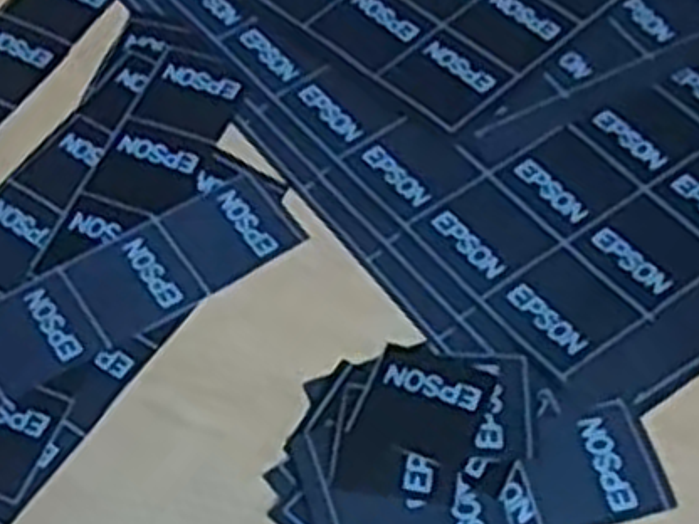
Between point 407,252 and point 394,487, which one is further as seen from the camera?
point 407,252

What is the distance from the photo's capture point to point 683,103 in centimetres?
49.6

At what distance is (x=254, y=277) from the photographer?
448mm

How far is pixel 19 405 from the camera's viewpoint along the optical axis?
1.364ft

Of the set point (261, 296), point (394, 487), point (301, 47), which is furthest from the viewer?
point (301, 47)

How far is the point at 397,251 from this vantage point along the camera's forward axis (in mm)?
455

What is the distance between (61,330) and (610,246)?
19.7cm

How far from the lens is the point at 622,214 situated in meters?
0.47

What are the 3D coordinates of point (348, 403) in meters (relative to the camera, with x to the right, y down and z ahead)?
(0.000, 0.047, 0.418)

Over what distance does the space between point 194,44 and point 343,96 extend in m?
0.07

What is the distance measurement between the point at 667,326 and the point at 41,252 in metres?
0.22

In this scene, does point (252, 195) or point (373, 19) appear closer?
point (252, 195)

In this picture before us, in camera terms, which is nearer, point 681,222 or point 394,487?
point 394,487

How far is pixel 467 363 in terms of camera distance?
42.8 centimetres

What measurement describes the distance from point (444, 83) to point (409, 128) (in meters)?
0.03

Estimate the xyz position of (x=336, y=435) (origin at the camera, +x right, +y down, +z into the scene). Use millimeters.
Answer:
(-4, 57, 410)

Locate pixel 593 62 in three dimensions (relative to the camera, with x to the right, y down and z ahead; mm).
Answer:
(96, -79, 507)

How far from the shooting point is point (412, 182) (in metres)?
0.47

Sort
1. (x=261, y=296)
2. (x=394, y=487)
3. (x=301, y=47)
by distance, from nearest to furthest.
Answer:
1. (x=394, y=487)
2. (x=261, y=296)
3. (x=301, y=47)

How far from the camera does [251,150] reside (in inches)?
18.97

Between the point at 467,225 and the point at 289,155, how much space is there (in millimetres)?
74

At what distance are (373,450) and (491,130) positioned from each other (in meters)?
0.14

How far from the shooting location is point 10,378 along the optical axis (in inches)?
16.58
